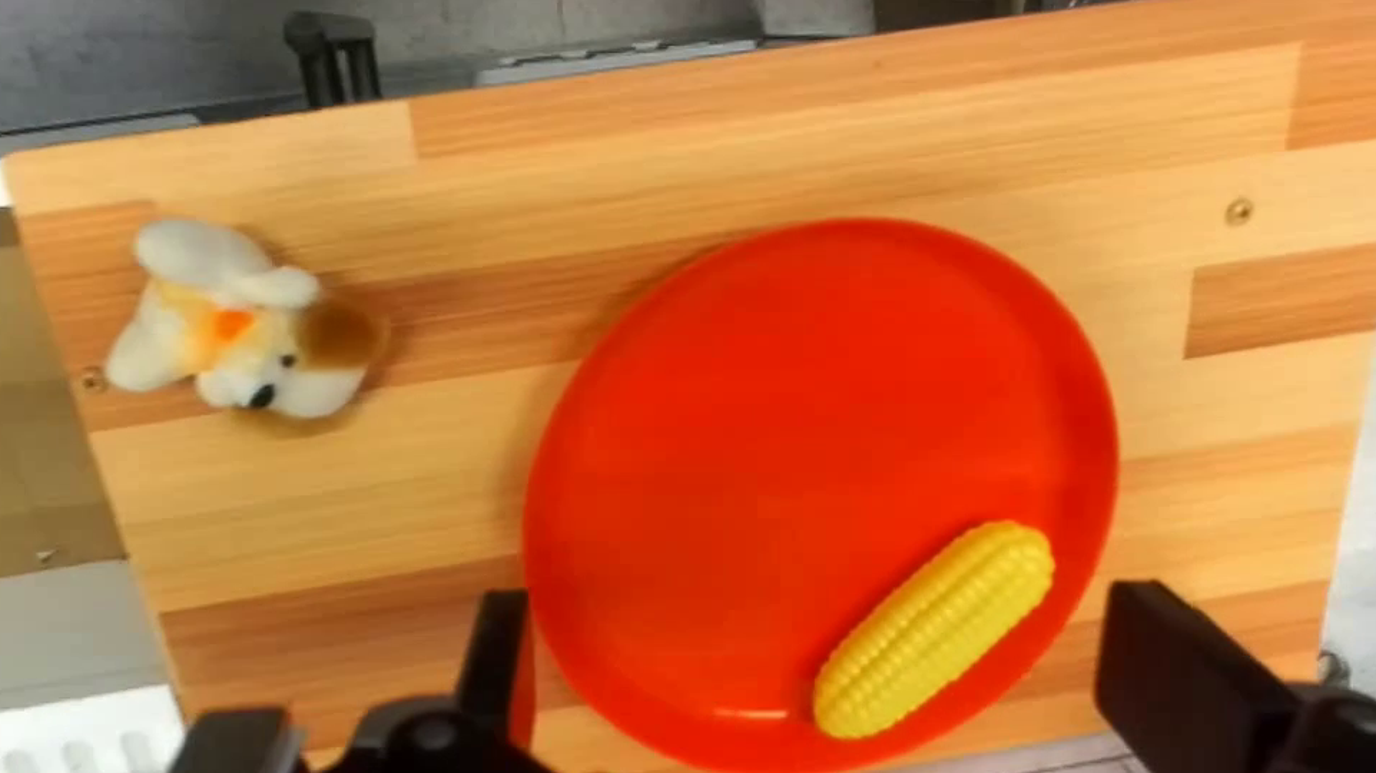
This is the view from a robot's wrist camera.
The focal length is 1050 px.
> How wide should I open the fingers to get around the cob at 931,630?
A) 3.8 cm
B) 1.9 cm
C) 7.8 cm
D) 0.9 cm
A)
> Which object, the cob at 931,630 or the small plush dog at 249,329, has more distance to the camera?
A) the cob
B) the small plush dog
A)
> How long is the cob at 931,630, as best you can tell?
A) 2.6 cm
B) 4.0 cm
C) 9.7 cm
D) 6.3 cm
C)
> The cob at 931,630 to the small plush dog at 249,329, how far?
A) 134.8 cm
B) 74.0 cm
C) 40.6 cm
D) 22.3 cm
D)
